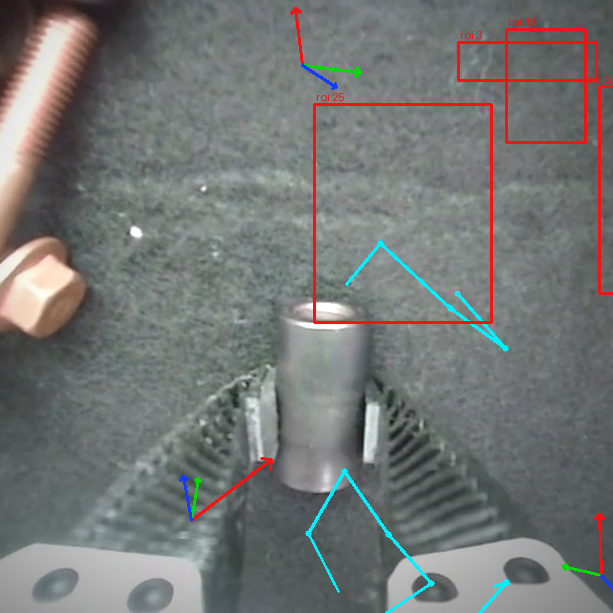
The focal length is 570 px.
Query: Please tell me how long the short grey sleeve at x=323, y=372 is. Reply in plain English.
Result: In real life, the short grey sleeve at x=323, y=372 is about 3.8 centimetres long.
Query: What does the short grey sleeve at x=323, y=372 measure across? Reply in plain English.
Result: The short grey sleeve at x=323, y=372 is roughly 1.7 centimetres across.
